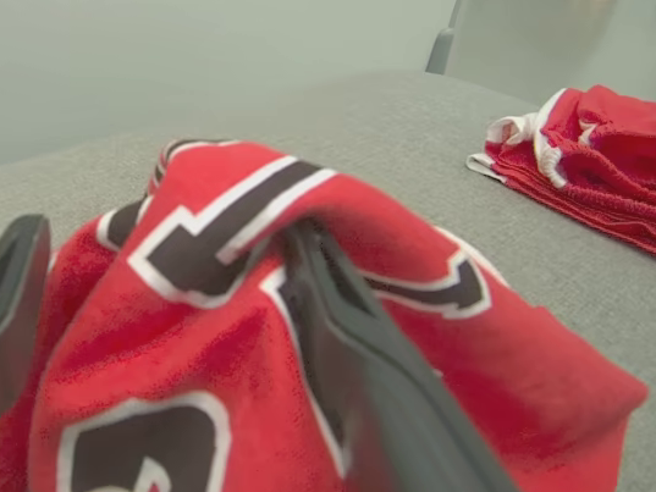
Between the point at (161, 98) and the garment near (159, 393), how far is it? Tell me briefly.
I get 70.3 centimeters.

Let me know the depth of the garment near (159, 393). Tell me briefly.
Its depth is about 8.7 centimeters.

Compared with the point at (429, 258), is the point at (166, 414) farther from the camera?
nope

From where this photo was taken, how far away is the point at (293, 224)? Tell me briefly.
9.9 centimeters from the camera.

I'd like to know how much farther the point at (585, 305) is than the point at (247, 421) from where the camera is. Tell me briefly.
Estimated 24.8 centimeters.

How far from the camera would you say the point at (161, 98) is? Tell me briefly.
The depth is 73.3 centimeters.

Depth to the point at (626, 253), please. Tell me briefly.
Depth: 39.2 centimeters.

